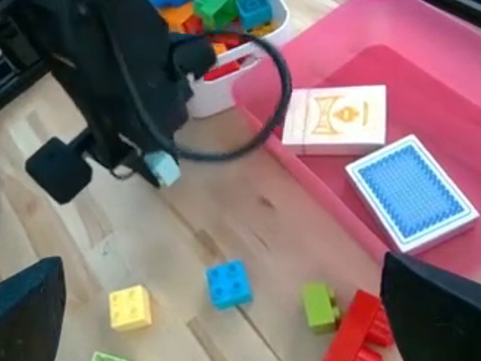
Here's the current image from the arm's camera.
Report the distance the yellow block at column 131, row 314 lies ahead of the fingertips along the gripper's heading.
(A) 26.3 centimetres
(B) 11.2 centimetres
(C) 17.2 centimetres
A
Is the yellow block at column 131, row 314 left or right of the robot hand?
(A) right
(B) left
B
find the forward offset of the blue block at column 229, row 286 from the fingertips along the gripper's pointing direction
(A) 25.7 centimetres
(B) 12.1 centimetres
A
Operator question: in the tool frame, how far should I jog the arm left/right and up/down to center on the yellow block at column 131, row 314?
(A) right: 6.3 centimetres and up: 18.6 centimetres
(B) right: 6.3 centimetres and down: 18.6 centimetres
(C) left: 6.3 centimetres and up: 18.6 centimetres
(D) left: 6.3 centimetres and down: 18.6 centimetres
D
